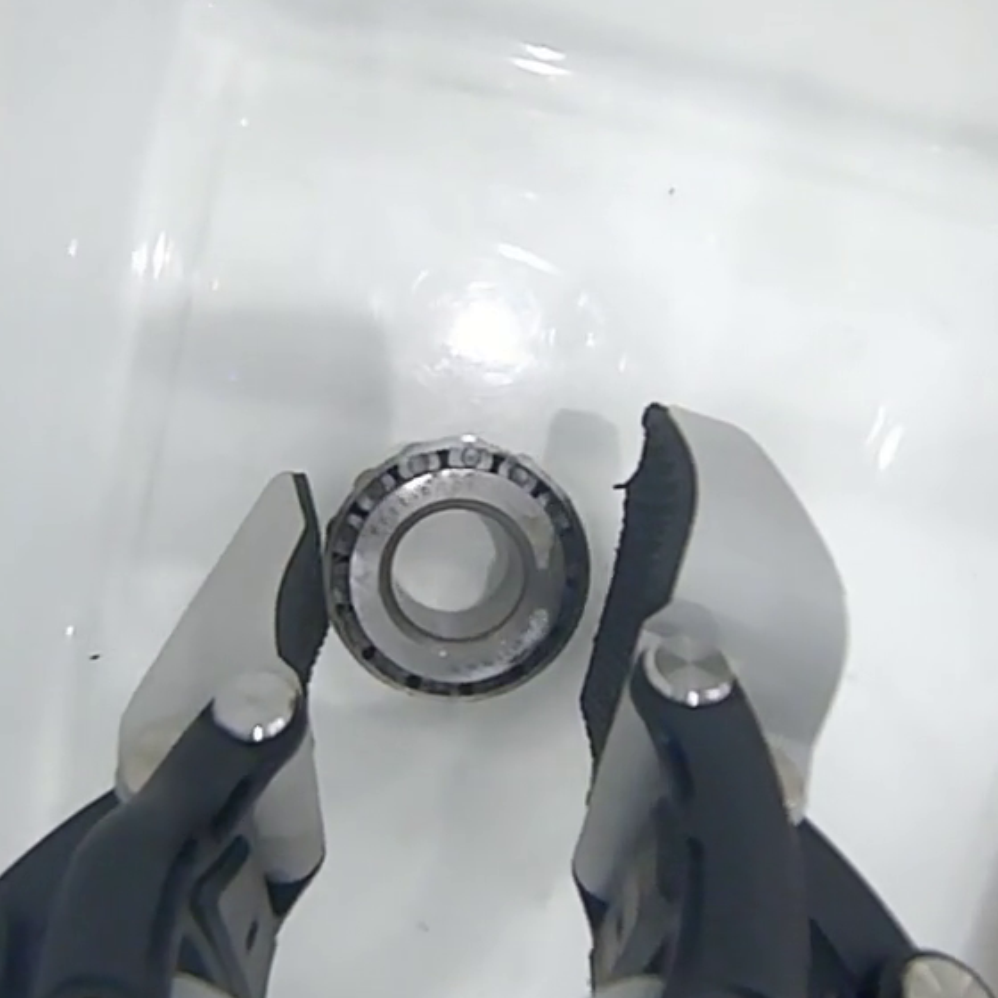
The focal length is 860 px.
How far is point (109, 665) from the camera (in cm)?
13.6
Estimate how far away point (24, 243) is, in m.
0.128
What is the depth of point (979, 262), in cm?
13.2
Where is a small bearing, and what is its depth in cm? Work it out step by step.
Position in the image: (455, 594)
Endpoints: (458, 441), (458, 697)
Apparent size = 697 − 441 = 256 px
True size ≈ 3.7 cm
Distance = focal length × true size / apparent size = 860 × 3.7 / 256 = 12.4 cm
